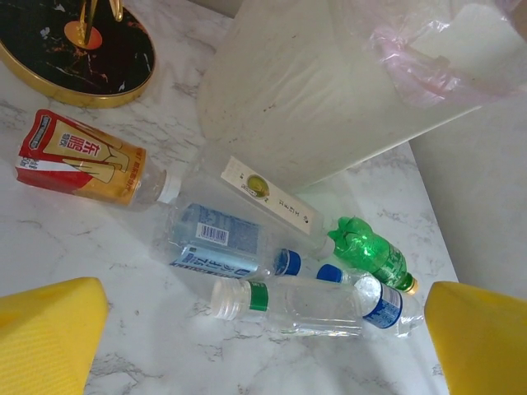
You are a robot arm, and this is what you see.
Left/right direction to push the red-and-tan labelled bottle located at x=82, y=160 to the glossy green bottle located at x=372, y=253: right.
toward the red-and-tan labelled bottle located at x=82, y=160, the camera-relative depth direction for the glossy green bottle located at x=372, y=253: closer
The correct sideways move for the gripper to line up with the thin crinkled plastic liner located at x=428, y=49 is to the right.
Distance to the camera of the thin crinkled plastic liner located at x=428, y=49, compared with the glossy green bottle located at x=372, y=253: closer.
best vertical move in the frame to get closer to the thin crinkled plastic liner located at x=428, y=49: up
